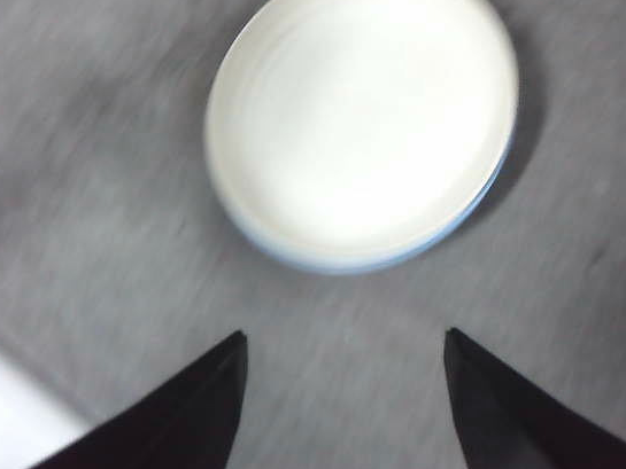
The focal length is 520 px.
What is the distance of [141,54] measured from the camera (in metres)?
0.450

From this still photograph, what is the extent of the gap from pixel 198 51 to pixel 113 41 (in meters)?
0.093

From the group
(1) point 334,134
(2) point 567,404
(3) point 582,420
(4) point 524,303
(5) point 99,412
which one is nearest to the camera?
(3) point 582,420

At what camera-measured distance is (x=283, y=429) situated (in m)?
0.323

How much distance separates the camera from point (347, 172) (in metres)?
0.340

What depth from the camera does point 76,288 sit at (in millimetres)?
414

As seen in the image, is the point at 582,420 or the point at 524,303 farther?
the point at 524,303

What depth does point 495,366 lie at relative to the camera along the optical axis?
0.100 metres

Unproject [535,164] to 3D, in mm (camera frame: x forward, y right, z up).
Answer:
(302, 133, 42)

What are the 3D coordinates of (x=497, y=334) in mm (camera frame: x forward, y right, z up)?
(287, 104, -56)

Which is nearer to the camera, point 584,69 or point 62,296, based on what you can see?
point 584,69

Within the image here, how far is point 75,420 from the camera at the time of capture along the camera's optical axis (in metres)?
0.386

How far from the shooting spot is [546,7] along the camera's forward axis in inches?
12.74

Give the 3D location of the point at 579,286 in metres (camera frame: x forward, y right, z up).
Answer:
(0.276, 0.145, -0.028)

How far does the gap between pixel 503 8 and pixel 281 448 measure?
0.317 metres

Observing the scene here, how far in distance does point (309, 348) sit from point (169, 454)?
0.819 ft

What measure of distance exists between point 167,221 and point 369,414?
0.673ft

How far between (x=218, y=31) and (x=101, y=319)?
0.801ft

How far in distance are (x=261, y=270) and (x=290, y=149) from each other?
3.41 inches

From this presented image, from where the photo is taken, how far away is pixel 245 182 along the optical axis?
0.359 m

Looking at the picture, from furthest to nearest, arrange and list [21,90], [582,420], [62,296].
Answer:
[21,90] > [62,296] > [582,420]

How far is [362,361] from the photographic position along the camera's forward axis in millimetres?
313

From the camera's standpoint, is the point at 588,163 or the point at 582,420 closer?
the point at 582,420
